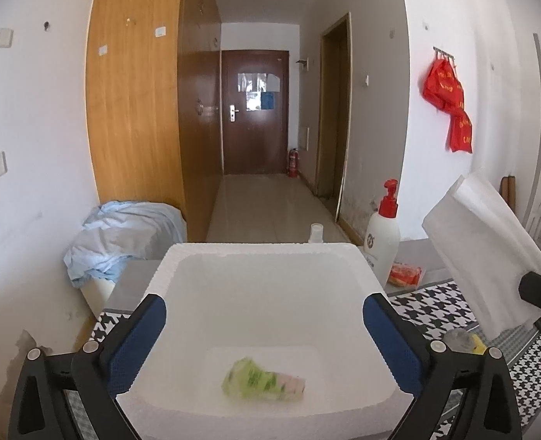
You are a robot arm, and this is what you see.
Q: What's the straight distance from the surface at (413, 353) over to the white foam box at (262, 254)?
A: 16.6 centimetres
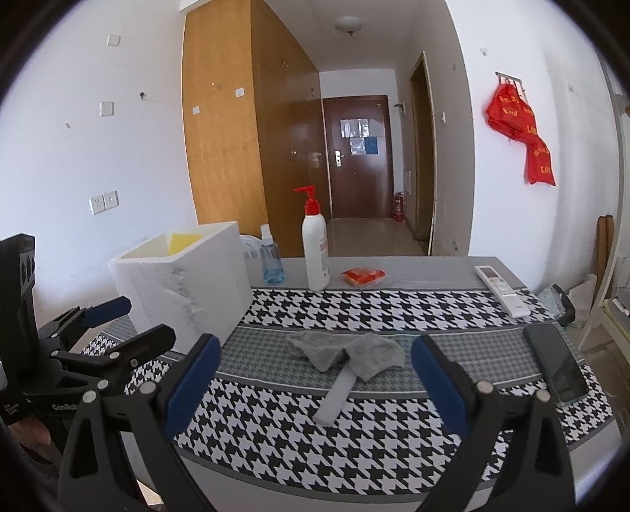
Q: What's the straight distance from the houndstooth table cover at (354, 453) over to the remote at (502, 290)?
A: 39.3 centimetres
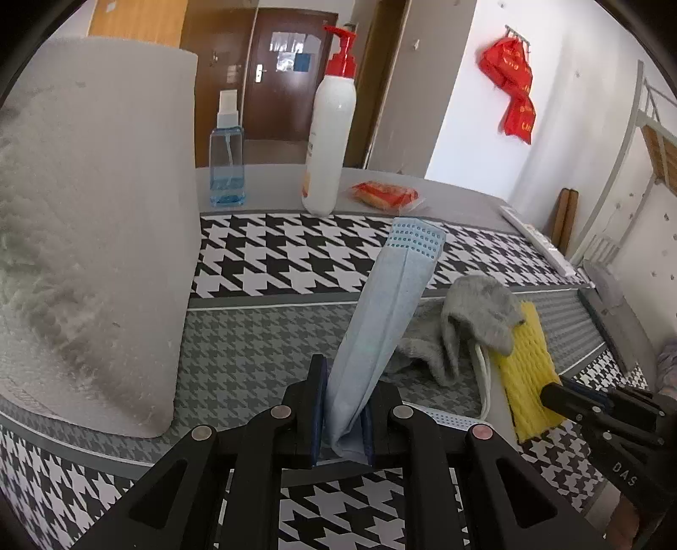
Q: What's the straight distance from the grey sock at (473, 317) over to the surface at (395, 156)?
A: 164.7 centimetres
